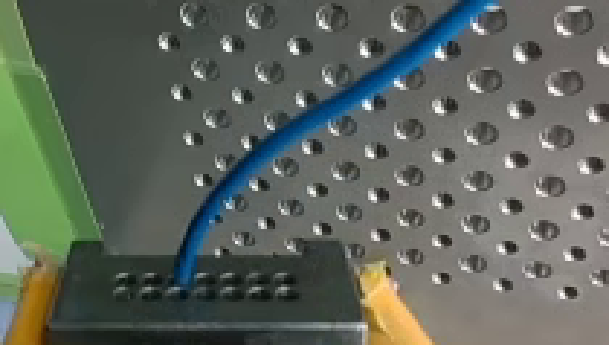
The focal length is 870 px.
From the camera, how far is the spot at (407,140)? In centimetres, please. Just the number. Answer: 27.7
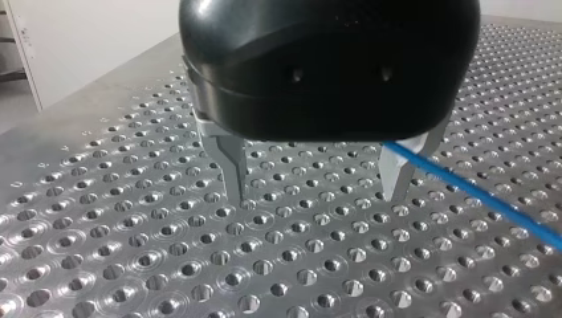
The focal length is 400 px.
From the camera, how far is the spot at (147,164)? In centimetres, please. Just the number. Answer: 24.1
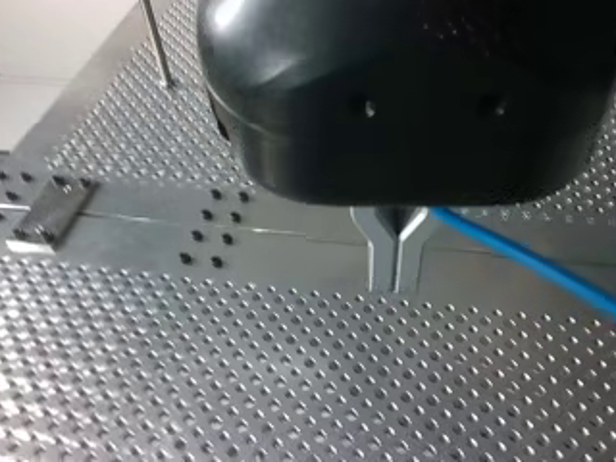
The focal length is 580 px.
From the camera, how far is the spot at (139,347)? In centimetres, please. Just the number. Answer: 49.4
